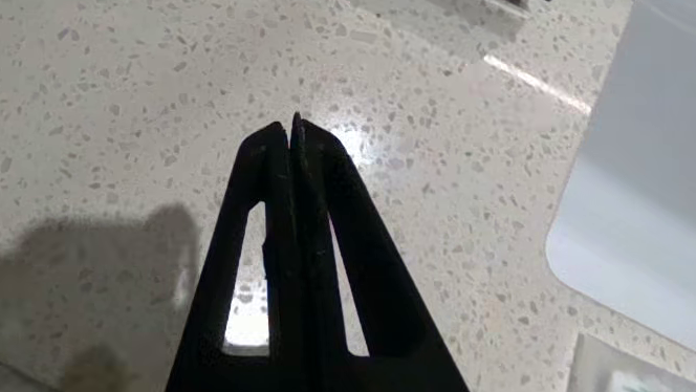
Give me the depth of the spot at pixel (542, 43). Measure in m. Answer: About 0.321 m.
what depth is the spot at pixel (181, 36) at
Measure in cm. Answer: About 27.8 cm.
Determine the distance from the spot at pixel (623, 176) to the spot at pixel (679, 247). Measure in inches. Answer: About 2.3 in.
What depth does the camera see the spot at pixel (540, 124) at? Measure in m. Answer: About 0.313 m.
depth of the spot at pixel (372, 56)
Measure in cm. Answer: About 29.8 cm.
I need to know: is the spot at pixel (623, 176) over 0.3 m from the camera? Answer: Yep.
